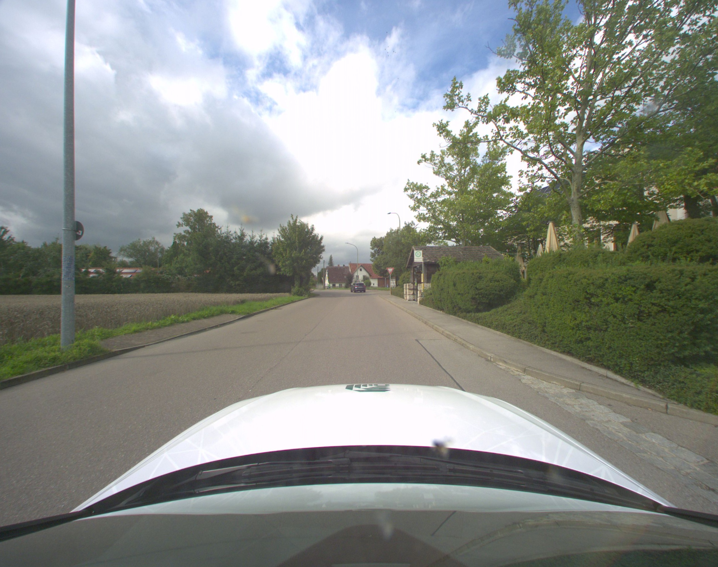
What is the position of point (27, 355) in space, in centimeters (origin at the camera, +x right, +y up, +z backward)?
(-622, -134, -497)

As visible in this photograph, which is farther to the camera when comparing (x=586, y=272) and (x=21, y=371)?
(x=21, y=371)

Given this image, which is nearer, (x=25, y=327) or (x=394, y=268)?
(x=25, y=327)

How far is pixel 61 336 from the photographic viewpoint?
622 cm

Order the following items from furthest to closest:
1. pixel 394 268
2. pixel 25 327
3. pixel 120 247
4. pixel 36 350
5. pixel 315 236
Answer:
pixel 120 247 > pixel 315 236 > pixel 394 268 > pixel 25 327 > pixel 36 350

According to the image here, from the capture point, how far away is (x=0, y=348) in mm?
5118

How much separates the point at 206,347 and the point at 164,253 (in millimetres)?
74444

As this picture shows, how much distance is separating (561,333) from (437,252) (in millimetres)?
13228

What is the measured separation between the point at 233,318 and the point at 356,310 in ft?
20.5

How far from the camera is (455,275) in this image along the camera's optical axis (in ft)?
32.2

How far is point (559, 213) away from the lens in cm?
1206

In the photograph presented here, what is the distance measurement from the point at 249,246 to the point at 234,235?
7.44ft

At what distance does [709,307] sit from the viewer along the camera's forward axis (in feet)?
10.3

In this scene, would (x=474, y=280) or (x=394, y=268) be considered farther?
(x=394, y=268)

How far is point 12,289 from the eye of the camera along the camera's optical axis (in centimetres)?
2994

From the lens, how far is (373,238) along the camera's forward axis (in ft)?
157

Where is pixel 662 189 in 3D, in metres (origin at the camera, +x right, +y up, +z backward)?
(8.74, 2.67, -7.88)

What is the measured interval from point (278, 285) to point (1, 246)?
114ft

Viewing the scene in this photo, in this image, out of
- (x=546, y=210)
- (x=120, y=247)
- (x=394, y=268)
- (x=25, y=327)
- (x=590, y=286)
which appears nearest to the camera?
(x=590, y=286)

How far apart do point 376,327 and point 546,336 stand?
5.00m

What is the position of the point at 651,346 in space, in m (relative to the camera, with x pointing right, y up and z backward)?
(3.57, -0.79, -3.34)

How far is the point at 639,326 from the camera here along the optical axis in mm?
3399

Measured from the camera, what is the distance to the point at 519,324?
631cm
